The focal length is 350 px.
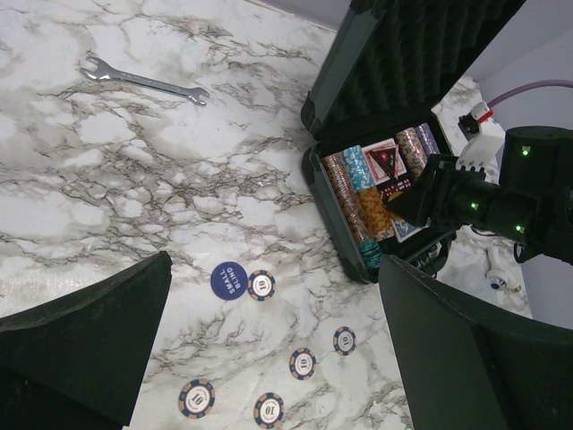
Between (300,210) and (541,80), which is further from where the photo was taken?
(541,80)

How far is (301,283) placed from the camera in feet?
1.613

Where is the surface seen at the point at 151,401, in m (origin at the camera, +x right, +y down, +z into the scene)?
(-0.145, 0.193, 0.368)

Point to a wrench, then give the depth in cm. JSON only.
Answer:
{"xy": [144, 81], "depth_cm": 44.1}

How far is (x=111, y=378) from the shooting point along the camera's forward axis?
0.101 metres

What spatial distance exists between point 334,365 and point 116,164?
385 mm

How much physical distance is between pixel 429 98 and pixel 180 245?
509mm

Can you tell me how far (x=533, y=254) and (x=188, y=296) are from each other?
15.17 inches

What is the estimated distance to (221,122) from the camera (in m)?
0.484

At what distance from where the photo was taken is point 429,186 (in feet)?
1.509

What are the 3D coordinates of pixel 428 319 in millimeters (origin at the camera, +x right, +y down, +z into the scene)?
(39, 28, 99)

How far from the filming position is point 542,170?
348 millimetres

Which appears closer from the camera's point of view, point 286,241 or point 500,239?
point 286,241

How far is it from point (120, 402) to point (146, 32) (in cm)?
48.1

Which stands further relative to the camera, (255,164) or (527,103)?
(527,103)

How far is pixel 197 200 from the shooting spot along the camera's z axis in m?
0.442

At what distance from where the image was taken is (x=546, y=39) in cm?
76.4

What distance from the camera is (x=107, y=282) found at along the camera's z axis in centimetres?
10.8
